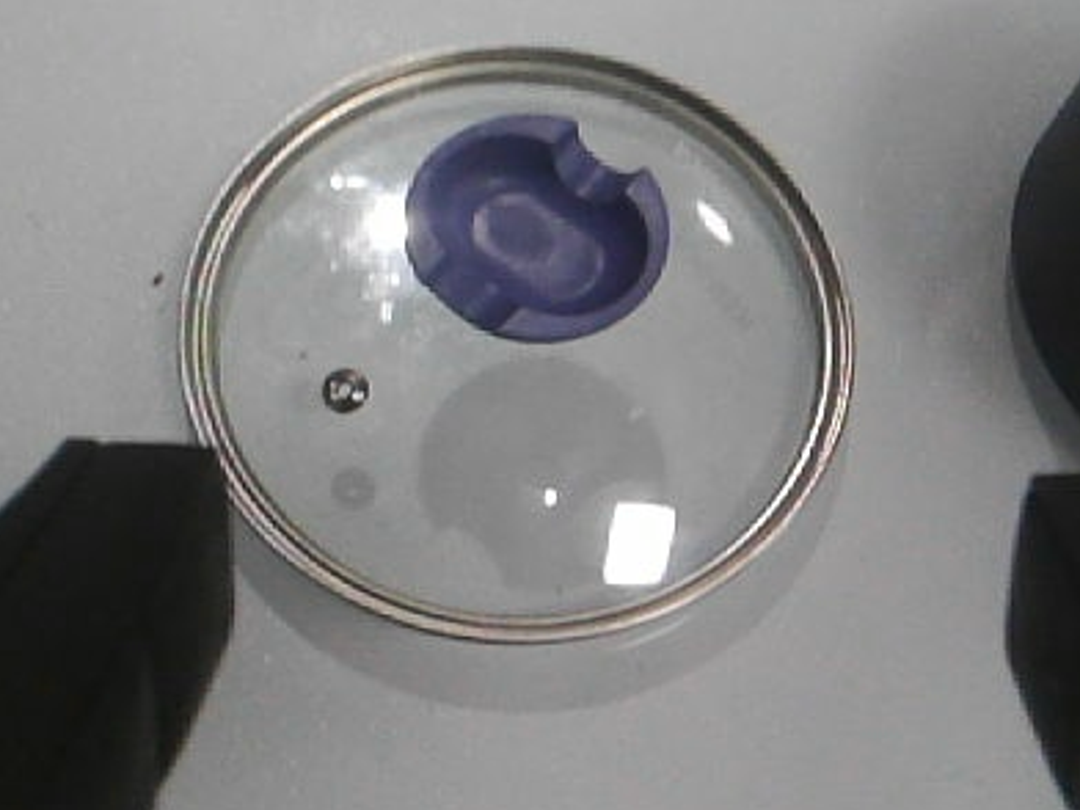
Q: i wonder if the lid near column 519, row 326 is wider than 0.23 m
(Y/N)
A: N
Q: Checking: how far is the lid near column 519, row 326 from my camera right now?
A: 0.297 m
